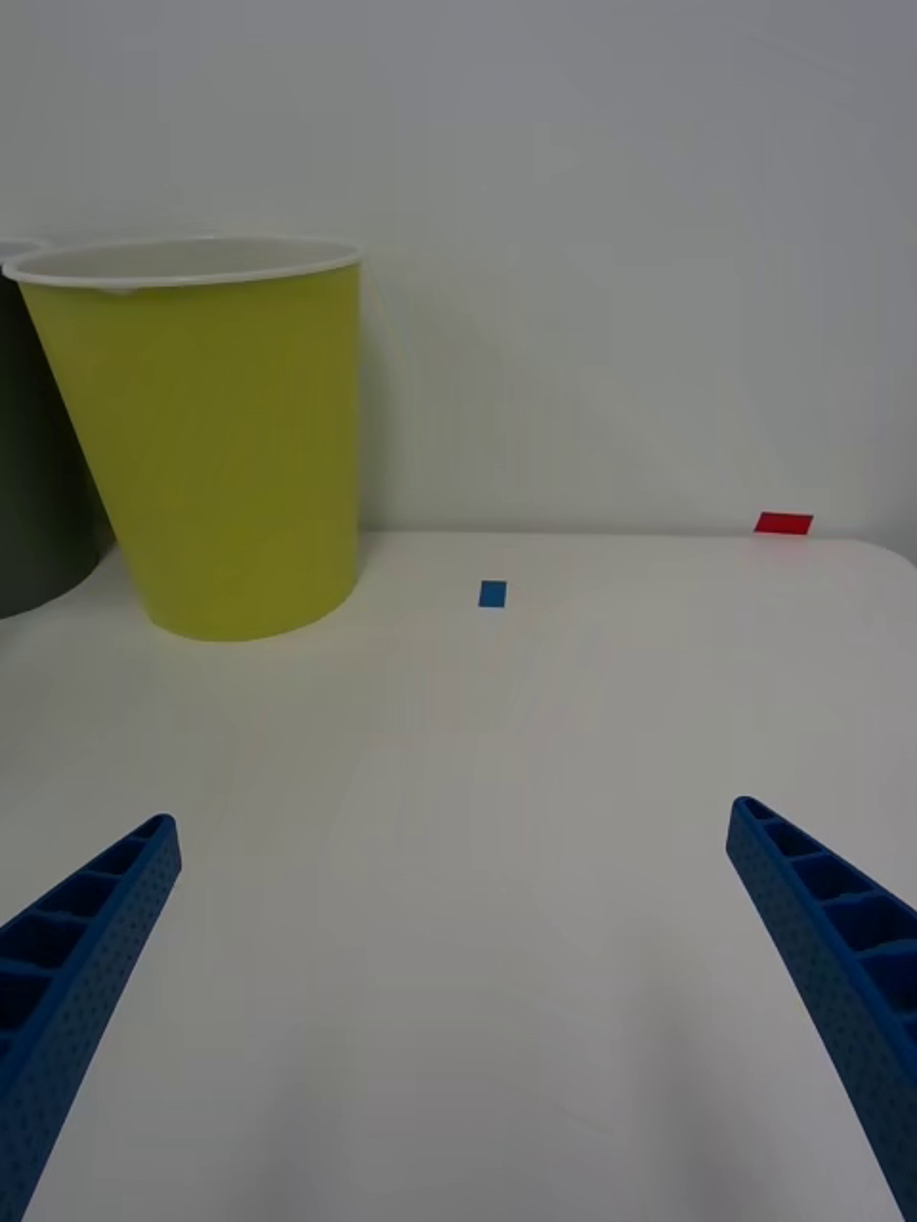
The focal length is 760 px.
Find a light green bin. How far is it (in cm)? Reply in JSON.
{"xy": [232, 447], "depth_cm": 42.5}
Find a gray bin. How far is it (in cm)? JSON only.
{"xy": [42, 487], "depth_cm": 52.3}
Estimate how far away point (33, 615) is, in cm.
54.5
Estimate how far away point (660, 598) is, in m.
0.53
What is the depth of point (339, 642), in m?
0.50
